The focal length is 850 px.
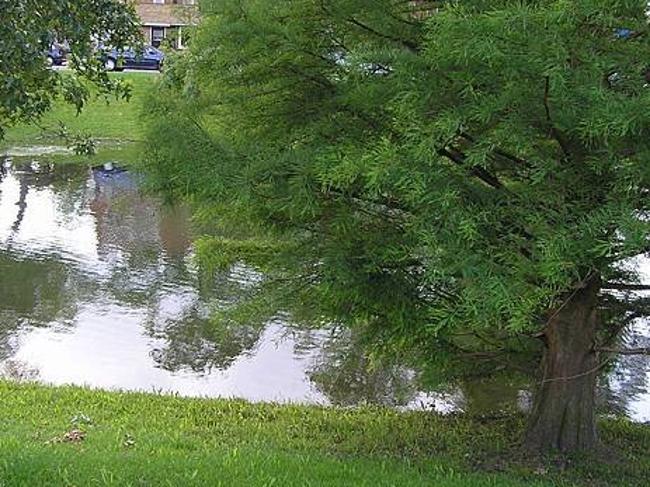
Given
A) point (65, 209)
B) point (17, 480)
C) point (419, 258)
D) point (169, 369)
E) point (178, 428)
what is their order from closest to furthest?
1. point (17, 480)
2. point (419, 258)
3. point (178, 428)
4. point (169, 369)
5. point (65, 209)

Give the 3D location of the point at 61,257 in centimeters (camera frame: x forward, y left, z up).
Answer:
(1495, 465, -25)

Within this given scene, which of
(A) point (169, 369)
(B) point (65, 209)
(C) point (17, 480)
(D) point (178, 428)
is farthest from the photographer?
(B) point (65, 209)

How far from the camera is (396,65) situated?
5.19 meters

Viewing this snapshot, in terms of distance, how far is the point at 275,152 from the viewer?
581 cm

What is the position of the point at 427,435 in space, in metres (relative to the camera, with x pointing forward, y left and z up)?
(7.22, -0.86, -1.61)

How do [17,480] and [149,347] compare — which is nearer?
[17,480]

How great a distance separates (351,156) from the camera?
16.9 feet

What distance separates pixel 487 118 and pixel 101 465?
9.97 ft

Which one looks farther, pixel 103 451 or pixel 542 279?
pixel 103 451

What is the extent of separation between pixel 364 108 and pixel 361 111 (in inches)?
4.0

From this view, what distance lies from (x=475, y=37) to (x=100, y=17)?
2407mm

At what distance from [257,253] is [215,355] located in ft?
13.1

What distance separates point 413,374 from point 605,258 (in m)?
6.02

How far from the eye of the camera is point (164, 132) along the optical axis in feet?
19.7

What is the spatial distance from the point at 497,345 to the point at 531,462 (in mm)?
1101

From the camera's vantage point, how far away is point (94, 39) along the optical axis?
5571 millimetres

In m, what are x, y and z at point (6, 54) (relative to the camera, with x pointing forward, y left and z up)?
(4.89, 1.85, 1.10)

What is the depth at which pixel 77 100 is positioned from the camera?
18.4 ft

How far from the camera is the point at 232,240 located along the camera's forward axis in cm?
755

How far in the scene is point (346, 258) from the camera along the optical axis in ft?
19.0

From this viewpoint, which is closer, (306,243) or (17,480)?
(17,480)

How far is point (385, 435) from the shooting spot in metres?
7.21
